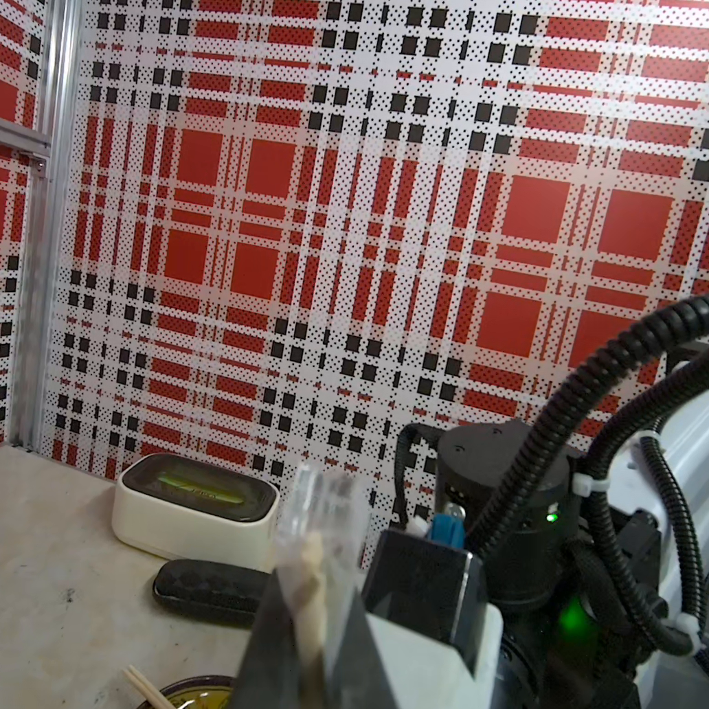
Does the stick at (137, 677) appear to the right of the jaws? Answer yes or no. no
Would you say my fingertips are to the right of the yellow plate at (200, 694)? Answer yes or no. yes
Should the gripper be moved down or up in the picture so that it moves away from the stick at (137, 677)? up
